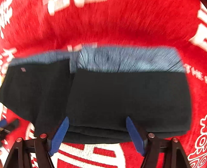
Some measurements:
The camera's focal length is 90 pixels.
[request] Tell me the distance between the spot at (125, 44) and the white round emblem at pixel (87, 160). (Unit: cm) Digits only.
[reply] 29.0
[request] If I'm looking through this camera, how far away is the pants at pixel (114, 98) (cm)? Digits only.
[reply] 13.2
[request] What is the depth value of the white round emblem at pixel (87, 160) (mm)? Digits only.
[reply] 128
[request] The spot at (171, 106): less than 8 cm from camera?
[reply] no
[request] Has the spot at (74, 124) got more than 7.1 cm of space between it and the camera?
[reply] yes
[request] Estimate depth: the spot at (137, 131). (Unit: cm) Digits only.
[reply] 7.6
